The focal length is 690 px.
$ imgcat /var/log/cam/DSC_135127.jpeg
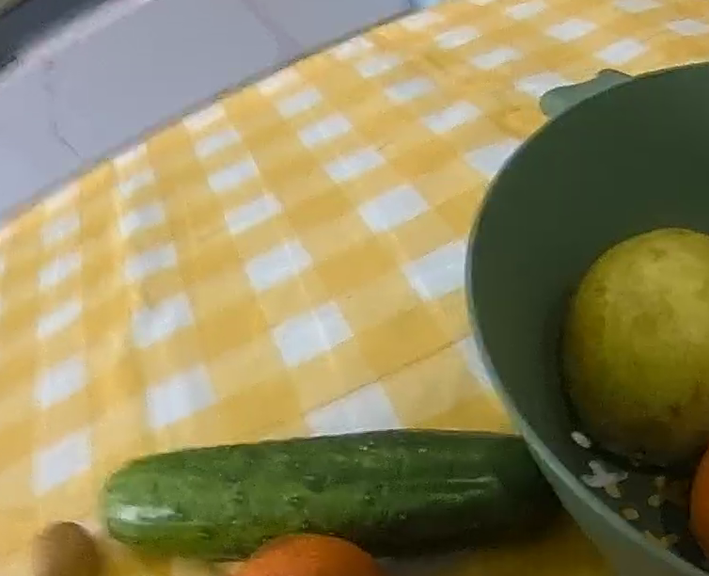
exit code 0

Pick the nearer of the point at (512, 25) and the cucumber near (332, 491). the cucumber near (332, 491)
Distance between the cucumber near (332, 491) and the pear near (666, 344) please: 9.9 cm
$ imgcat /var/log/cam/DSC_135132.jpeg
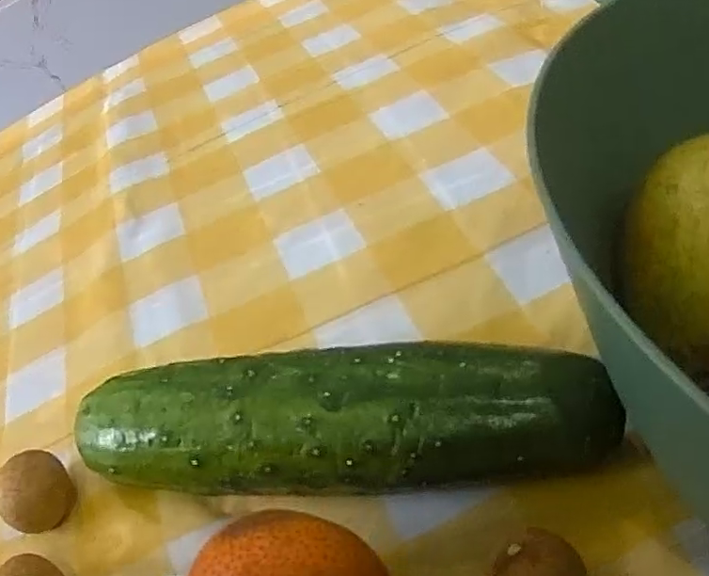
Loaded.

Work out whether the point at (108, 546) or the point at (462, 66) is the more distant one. the point at (462, 66)
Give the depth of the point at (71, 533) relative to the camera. 20.0 cm
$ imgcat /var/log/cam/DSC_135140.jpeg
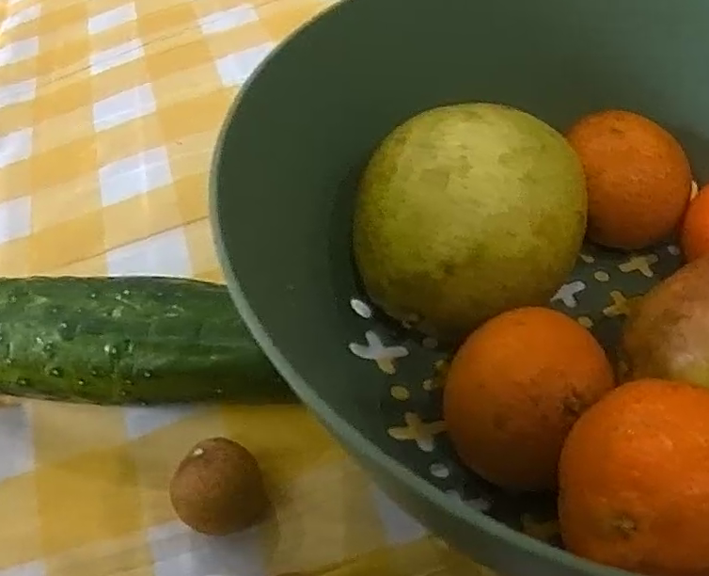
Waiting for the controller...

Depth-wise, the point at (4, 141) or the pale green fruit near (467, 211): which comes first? the pale green fruit near (467, 211)
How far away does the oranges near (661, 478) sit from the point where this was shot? 11.6 cm
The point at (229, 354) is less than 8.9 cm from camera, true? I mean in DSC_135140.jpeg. no
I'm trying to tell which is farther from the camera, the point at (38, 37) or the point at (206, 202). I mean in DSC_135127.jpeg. the point at (38, 37)
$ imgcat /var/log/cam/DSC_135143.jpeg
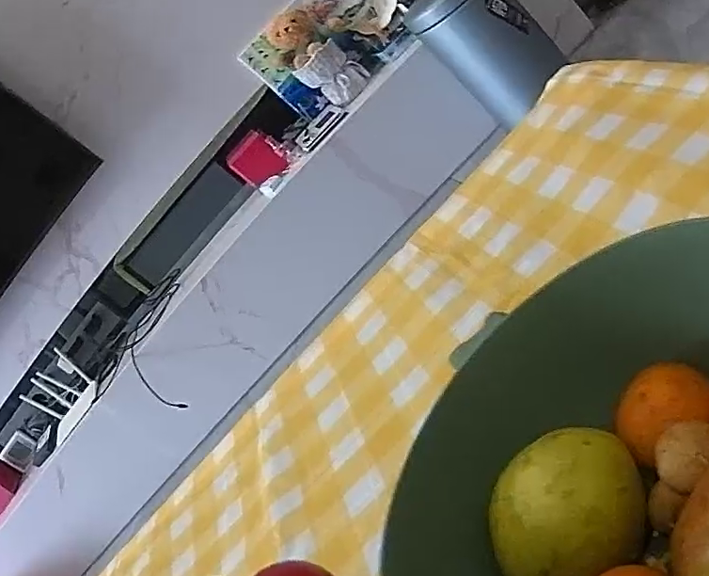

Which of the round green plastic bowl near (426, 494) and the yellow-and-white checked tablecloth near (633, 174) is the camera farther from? the yellow-and-white checked tablecloth
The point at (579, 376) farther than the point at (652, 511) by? 4.9 cm
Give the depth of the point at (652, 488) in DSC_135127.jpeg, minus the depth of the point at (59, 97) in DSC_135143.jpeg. -159.9 cm
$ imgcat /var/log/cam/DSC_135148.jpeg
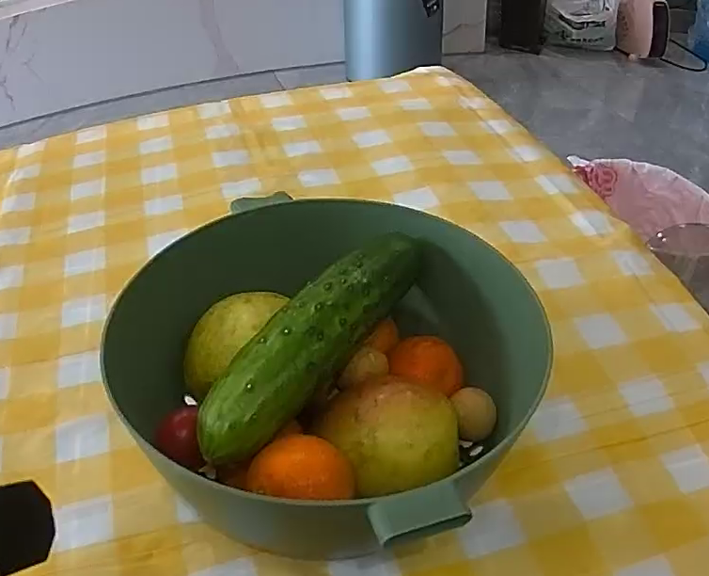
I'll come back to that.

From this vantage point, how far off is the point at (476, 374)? 36.1 cm
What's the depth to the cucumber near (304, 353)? 28.5 cm
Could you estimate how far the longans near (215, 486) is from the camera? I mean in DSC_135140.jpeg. 16.5 cm
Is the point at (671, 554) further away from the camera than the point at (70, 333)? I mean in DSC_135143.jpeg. no
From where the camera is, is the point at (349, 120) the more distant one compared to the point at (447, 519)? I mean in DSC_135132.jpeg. yes
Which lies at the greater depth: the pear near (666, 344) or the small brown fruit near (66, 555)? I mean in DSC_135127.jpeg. the small brown fruit
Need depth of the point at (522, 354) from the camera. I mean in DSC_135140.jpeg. 15.7 cm
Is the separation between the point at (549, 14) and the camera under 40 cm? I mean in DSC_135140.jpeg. yes
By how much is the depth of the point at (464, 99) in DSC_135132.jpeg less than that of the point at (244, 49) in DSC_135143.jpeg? 156.0 cm
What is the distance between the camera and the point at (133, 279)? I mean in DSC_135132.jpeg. 28.1 cm
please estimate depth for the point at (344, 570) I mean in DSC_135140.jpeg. 16.7 cm
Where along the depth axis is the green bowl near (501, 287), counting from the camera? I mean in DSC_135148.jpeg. 36.2 cm
